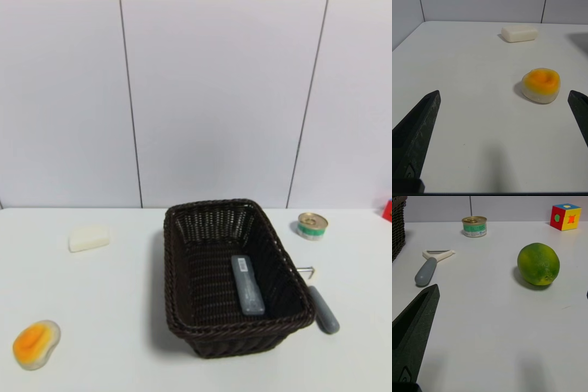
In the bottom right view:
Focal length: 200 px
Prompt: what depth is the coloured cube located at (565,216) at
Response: 52.5 cm

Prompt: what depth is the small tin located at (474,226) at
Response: 50.1 cm

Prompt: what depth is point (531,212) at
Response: 61.1 cm

